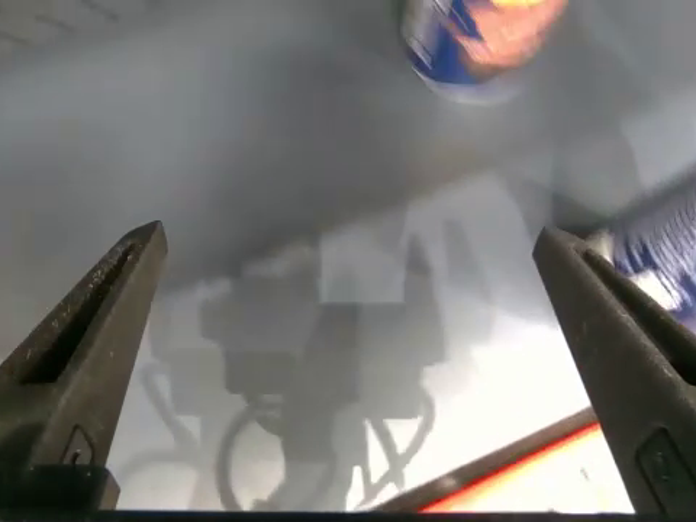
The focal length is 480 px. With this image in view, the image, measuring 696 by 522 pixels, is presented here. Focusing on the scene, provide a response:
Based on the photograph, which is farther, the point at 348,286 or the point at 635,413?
the point at 348,286

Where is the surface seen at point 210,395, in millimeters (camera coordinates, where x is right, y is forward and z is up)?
(-60, 200, -58)

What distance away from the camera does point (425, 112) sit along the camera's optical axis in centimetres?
24.8

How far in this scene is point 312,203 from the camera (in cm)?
23.0

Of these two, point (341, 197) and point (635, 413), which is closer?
point (635, 413)

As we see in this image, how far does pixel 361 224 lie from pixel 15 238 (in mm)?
170

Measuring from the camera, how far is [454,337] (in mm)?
212

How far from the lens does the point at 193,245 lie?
0.221m

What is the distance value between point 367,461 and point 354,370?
1.48 inches

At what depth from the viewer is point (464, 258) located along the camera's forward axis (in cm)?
22.4

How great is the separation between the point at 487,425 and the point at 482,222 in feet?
0.302

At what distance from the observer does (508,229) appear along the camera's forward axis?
0.229 metres

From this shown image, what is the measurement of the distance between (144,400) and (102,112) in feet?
0.498

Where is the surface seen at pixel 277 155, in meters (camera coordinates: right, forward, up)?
(-0.036, 0.237, 0.053)

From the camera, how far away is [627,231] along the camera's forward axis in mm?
220

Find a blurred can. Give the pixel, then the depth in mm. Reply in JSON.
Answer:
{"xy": [480, 36], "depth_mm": 214}

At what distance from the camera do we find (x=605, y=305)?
0.099m
